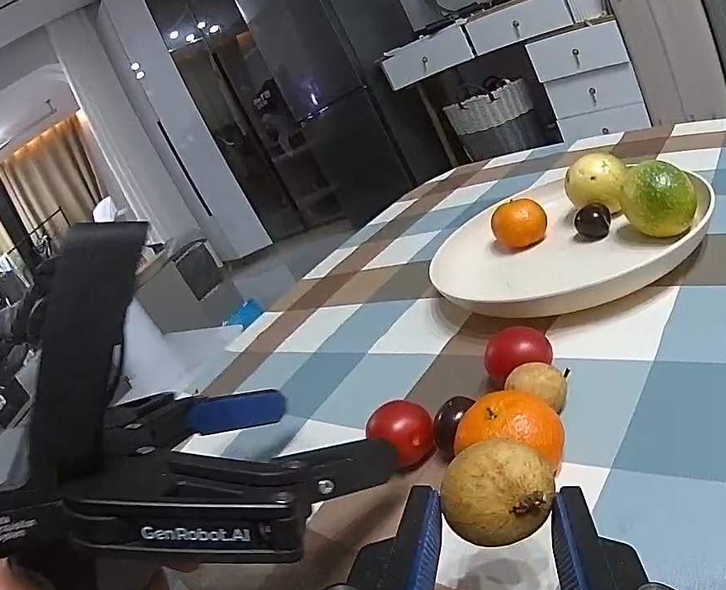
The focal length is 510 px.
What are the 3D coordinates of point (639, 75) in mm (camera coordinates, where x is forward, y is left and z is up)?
(1433, -872, 798)

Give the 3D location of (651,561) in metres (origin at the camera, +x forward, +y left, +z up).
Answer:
(0.123, -0.088, -0.083)

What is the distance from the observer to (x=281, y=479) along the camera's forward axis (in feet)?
0.505

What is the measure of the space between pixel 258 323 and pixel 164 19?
10.073 feet

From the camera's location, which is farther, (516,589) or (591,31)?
(591,31)

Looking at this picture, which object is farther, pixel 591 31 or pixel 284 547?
pixel 591 31

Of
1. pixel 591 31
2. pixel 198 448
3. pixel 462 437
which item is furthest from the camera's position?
pixel 591 31

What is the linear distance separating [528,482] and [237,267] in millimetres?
3770

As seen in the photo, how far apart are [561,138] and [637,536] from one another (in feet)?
6.455

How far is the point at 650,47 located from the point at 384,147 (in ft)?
4.053

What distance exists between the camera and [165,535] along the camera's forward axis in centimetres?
13.0

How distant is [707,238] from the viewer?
264mm

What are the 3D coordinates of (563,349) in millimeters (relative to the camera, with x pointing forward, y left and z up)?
(244, -102, -27)

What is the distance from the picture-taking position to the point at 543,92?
182.8 cm

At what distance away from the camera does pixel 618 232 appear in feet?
1.032

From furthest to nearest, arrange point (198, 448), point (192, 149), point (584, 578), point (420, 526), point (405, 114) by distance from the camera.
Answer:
point (192, 149)
point (405, 114)
point (198, 448)
point (420, 526)
point (584, 578)

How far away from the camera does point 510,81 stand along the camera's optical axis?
1.921 m

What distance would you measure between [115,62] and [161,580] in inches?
158.78

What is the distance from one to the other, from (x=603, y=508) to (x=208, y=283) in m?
1.982

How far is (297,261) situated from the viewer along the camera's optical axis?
9.825 ft

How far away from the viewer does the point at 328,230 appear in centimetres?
296.8

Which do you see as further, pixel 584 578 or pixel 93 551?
pixel 93 551

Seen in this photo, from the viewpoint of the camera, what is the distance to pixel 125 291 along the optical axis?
15.0cm
